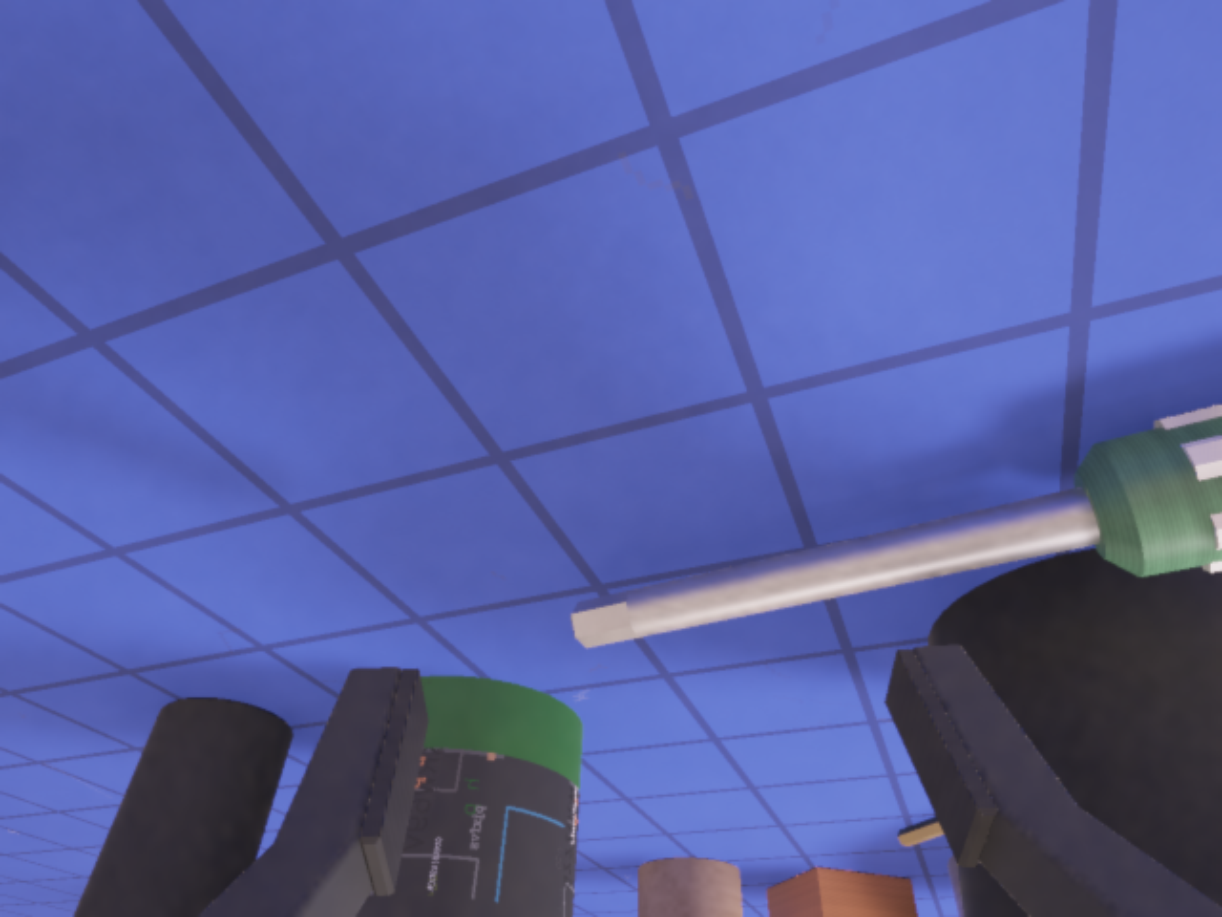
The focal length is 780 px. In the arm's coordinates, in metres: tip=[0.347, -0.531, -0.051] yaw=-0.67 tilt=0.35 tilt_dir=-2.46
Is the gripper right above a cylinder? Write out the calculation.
Cylinder: pixel (189, 810)
Going straight down, the gripper lands at: (658, 521)
Offset right in the image: about -0.092 m
Offset up in the image: about -0.071 m
Image right, in the arm's axes = (cos(yaw), sin(yaw)) = (cos(-0.67), sin(-0.67)) = (0.784, -0.621)
Image up, in the arm's axes = (-sin(yaw), cos(yaw)) = (0.621, 0.784)
Move = offset right * image right + offset up * image up = -0.092 * (0.784, -0.621) + (-0.071) * (0.621, 0.784) = (-0.116, 0.001) m
New position = tip + move = (0.347, -0.531) + (-0.116, 0.001) = (0.231, -0.530) m
Distance to move = sqrt((-0.116)^2 + 0.001^2) = 0.116 m
Lined up (within 0.02 m)? 0.116 >= 0.02, so no
